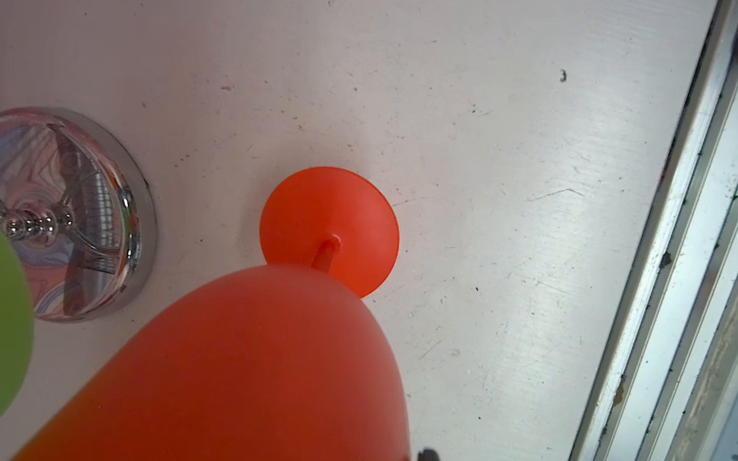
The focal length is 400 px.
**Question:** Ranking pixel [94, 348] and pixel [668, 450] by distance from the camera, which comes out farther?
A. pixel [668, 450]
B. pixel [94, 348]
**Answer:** B.

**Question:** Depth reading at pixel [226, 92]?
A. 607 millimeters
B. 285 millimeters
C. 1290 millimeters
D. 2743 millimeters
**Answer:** B.

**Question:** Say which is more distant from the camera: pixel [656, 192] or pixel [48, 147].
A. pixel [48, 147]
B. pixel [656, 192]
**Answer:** A.

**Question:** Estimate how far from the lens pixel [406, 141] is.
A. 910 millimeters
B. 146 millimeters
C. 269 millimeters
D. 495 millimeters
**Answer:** C.

